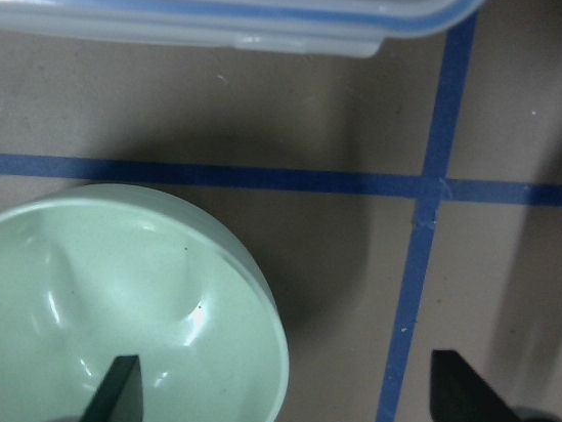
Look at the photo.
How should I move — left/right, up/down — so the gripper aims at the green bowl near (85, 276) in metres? left by 0.090 meters; up by 0.010 meters
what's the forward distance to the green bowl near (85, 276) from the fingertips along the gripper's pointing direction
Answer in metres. 0.069 meters
